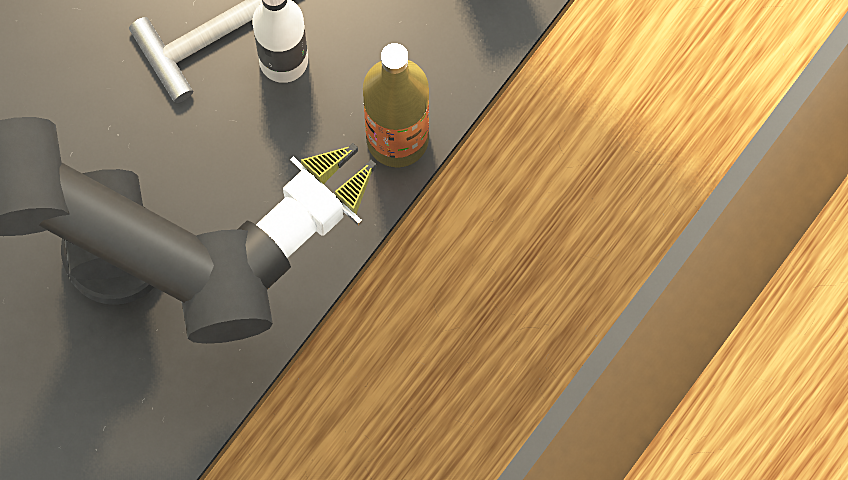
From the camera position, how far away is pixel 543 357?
4.25 meters

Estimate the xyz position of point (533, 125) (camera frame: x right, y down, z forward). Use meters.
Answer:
(0.161, -0.169, 4.344)

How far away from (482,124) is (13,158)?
1323mm

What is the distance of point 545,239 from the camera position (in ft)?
14.10

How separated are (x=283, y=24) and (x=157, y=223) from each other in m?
0.34

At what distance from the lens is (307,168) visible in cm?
331.3

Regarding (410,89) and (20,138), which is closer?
(20,138)

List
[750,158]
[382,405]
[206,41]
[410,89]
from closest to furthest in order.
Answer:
[750,158]
[410,89]
[206,41]
[382,405]

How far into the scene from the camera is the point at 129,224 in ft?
10.46

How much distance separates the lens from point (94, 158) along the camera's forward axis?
11.688ft

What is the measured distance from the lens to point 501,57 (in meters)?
3.60

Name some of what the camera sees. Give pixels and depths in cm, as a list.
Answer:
- bottle [396,108]: 336.3 cm

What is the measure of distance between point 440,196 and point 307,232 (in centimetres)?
104.6

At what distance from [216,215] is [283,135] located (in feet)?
0.42

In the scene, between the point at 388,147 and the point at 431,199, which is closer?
the point at 388,147

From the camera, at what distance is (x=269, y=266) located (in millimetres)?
3253

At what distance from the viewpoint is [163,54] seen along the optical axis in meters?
3.57

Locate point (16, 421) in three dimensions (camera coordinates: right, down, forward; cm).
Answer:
(-48.0, 21.4, 347.6)
